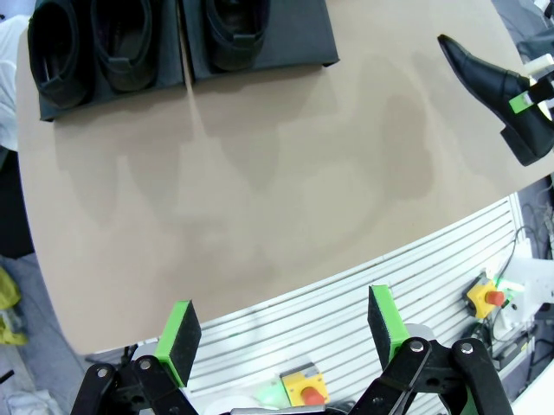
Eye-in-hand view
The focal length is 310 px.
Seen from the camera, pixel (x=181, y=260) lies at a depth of 42.4 cm.
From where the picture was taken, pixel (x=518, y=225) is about 75.5 cm away.
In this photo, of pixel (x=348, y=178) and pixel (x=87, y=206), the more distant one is pixel (x=348, y=178).
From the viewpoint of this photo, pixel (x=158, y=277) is 41.6 cm away.
